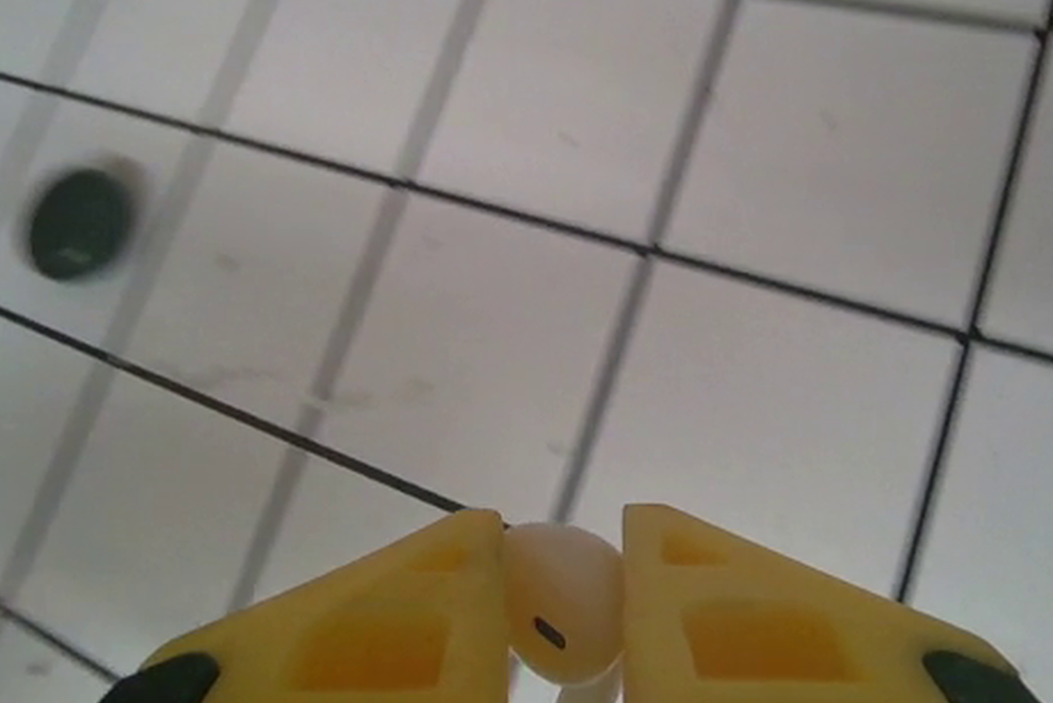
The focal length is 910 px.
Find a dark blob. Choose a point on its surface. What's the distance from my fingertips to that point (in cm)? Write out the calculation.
Where the fingertips would meet: pixel (566, 560), depth ≈ 9.3 cm
Dark blob: pixel (81, 223), depth ≈ 36.6 cm
Forward = object depth − fingertip depth = 36.6 − 9.3 = 27.3 cm
Right of the fingertips ≈ -19.1 cm
Down from the fingertips ≈ -3.6 cm
Total distance = √(forward² + right² + down²) = √(27.3² + (-19.1)² + (-3.6)²) = 33.5 cm
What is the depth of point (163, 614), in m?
0.319
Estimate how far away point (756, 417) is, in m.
0.274
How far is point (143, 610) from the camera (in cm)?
32.2
